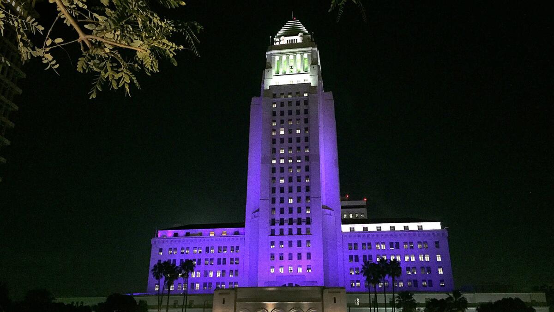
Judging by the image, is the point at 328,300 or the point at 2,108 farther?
the point at 328,300

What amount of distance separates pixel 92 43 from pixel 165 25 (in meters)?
1.38

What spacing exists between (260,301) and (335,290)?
1386 cm

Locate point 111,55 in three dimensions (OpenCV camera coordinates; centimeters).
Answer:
(-310, -188, 809)

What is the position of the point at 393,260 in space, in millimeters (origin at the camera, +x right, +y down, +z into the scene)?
(20457, 18229, 75938)

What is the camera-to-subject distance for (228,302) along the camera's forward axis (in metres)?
78.7

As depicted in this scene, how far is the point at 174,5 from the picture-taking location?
7844 millimetres

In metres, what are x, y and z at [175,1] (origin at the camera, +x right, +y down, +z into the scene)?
(-1.85, -2.83, 7.91)

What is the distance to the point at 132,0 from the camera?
7.86m

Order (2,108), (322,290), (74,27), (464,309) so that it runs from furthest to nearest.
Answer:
(322,290) → (464,309) → (2,108) → (74,27)

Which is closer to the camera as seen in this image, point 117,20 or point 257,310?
point 117,20

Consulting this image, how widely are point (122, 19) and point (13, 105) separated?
1885cm

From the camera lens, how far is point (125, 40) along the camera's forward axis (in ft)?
26.3

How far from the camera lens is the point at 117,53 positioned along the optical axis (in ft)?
26.9

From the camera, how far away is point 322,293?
256 ft

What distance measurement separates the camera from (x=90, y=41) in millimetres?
8047

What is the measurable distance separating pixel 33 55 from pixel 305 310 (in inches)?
3008

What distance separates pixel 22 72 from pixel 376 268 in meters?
63.9

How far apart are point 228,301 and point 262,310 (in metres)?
6.36

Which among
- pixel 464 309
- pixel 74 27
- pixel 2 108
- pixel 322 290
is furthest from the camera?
pixel 322 290

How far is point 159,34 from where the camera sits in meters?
8.25

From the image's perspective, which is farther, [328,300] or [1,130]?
[328,300]

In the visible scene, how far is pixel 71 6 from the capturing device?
767 centimetres
